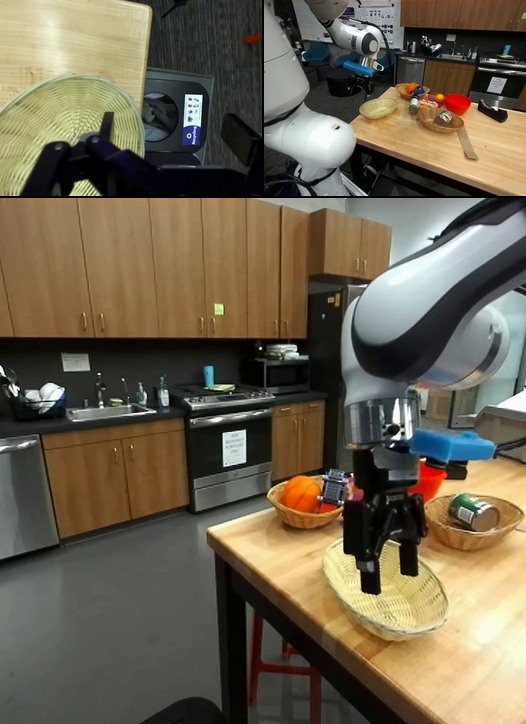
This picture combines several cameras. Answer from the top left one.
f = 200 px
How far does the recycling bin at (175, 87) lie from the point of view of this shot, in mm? ~801 mm
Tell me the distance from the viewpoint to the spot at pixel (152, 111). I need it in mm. ~1120 mm
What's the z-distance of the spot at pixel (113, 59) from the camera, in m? ~0.266 m
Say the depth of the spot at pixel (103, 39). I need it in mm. ~262 mm
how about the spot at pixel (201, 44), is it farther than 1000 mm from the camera yes
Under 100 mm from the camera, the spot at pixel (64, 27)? no
